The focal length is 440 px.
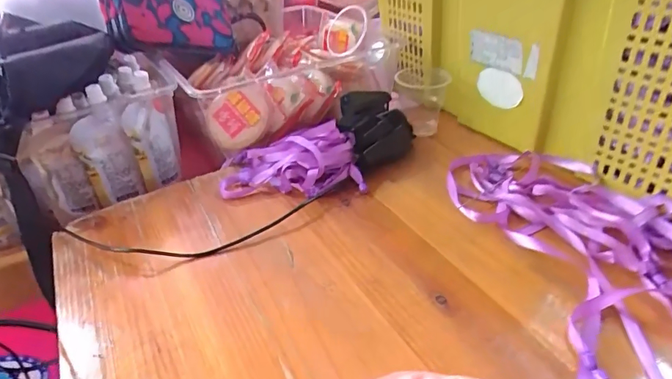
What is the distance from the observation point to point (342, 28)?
697 millimetres

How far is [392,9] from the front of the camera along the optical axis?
2.070ft

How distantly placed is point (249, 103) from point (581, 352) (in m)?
0.443

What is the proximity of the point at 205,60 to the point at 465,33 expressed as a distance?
395 mm

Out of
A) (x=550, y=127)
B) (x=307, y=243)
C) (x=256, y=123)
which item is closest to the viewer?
(x=307, y=243)

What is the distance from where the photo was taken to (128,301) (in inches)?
14.67

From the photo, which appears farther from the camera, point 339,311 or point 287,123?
point 287,123

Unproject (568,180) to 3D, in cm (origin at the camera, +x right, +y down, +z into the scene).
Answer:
(25.0, -1.0, 47.2)

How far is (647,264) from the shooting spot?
0.354 meters

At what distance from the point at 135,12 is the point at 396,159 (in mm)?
395

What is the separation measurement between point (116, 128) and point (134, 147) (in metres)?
0.029

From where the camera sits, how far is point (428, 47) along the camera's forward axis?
61.1cm

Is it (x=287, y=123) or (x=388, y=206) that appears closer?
(x=388, y=206)

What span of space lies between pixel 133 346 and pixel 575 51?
47.4cm

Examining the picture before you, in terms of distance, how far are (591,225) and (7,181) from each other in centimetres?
55.9

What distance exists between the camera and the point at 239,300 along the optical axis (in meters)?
0.357

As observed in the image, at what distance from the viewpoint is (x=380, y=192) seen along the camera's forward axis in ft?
1.552

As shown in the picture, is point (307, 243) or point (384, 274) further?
point (307, 243)

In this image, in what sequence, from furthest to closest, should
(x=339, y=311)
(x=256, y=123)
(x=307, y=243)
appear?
1. (x=256, y=123)
2. (x=307, y=243)
3. (x=339, y=311)

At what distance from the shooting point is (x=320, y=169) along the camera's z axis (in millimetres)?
473

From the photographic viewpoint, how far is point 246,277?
383 millimetres

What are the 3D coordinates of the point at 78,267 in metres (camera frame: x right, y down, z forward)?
(-0.243, 0.074, 0.414)

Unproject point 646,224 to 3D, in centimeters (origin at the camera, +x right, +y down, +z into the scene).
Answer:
(26.8, 3.0, 37.7)
